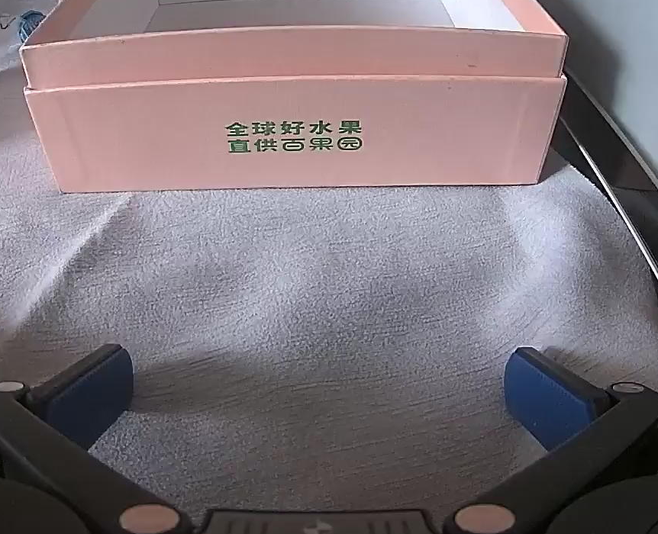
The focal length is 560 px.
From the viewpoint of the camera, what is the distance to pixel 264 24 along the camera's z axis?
317mm

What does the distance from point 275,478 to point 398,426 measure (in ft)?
0.11

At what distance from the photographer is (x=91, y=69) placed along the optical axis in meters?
0.18

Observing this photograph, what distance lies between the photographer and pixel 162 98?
186 millimetres

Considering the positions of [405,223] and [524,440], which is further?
[405,223]

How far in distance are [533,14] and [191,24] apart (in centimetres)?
20.7

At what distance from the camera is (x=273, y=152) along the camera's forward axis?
0.21 metres

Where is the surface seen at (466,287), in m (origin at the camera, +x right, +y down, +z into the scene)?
(0.044, 0.007, 0.180)

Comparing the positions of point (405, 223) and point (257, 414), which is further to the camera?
point (405, 223)

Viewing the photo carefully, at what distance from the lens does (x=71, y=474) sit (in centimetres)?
6.3

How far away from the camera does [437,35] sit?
0.17 m

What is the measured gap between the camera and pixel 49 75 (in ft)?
0.58

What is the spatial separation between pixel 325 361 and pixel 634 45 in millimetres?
166

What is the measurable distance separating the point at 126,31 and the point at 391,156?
0.556 feet

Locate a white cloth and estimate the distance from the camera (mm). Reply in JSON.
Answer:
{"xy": [309, 283], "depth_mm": 182}

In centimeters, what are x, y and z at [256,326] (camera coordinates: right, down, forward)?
(-2.2, 1.8, 16.8)

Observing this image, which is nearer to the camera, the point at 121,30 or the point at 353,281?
the point at 353,281

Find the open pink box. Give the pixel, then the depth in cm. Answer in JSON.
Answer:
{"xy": [293, 130], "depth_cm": 19.9}

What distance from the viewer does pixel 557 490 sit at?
6.3 cm
